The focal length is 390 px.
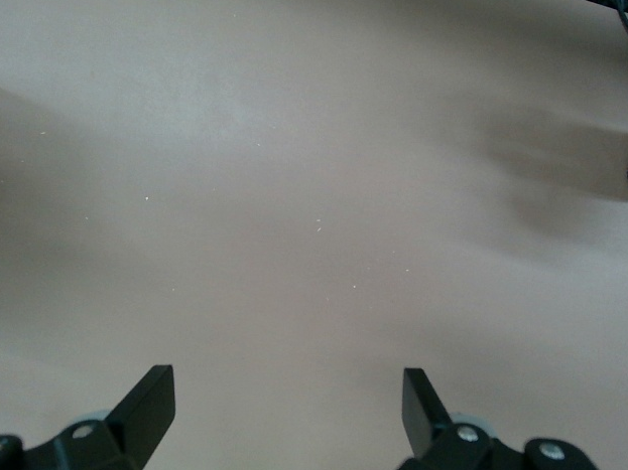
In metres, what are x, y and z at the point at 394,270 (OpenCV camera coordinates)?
(0.122, 0.054, 0.591)

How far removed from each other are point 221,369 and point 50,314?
0.291 m

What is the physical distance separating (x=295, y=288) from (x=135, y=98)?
0.377 m

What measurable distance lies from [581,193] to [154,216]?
25.23 inches

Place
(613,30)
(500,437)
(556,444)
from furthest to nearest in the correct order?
(500,437) → (613,30) → (556,444)

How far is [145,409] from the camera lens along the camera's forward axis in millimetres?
125

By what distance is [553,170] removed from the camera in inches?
22.18

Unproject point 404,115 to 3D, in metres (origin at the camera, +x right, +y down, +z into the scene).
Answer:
(0.133, -0.175, 0.568)

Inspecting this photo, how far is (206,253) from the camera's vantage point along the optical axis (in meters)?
0.605

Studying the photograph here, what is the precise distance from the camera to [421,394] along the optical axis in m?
0.125

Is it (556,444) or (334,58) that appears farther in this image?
(334,58)

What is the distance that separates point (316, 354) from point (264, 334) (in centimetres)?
8.7

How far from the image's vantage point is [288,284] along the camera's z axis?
0.602m

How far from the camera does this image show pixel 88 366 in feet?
2.081

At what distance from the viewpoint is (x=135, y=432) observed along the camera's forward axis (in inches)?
4.67

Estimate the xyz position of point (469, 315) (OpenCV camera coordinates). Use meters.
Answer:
(0.237, 0.123, 0.591)

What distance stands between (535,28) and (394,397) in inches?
23.01

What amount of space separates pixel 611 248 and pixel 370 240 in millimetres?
357

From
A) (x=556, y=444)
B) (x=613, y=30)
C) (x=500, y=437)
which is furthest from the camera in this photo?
(x=500, y=437)

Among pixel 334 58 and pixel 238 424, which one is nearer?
pixel 334 58

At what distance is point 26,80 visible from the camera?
0.595m

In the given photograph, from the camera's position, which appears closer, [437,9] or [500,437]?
[437,9]

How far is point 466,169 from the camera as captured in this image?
1.872 feet
